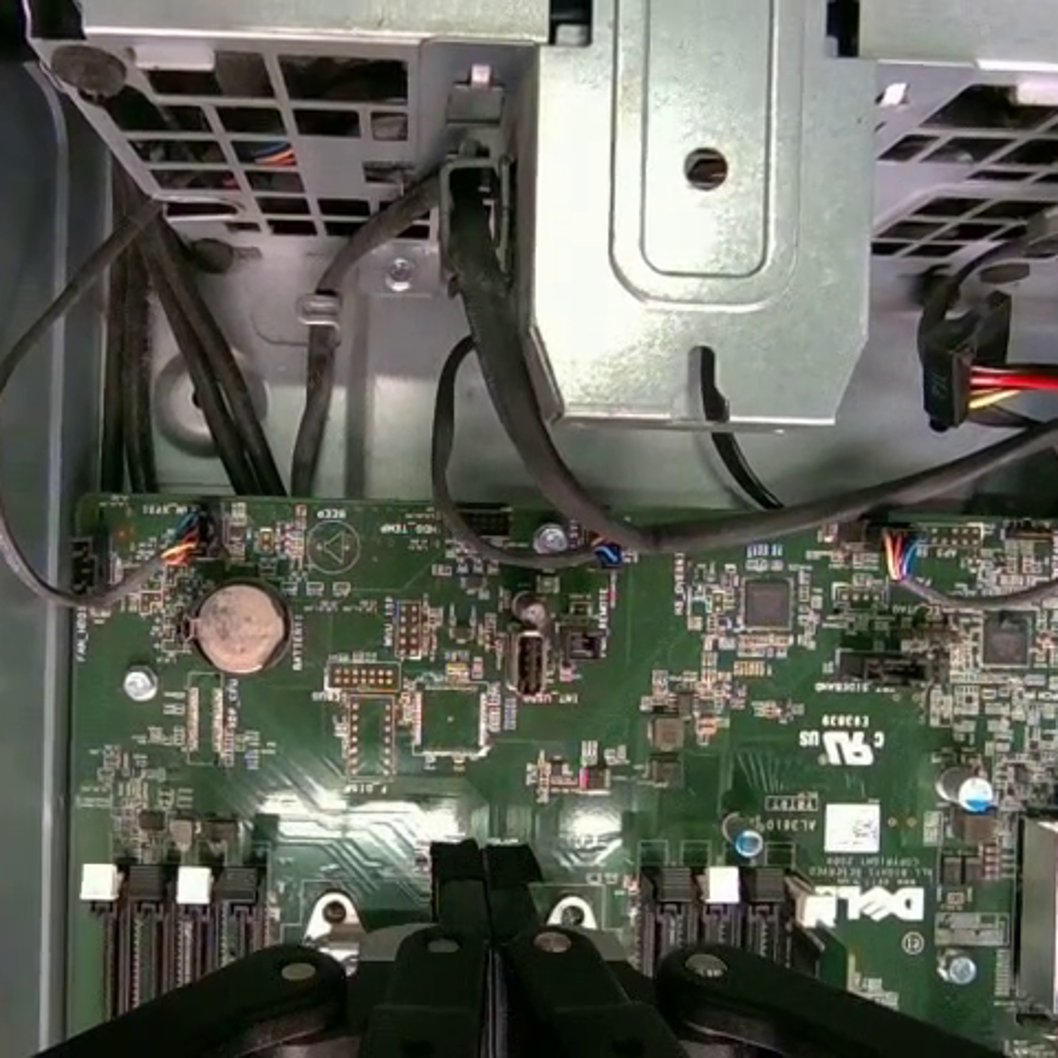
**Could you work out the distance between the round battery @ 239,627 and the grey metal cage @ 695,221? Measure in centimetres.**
12.7 centimetres

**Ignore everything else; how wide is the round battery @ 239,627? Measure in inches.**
0.9 inches

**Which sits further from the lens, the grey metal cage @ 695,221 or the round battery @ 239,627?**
The round battery

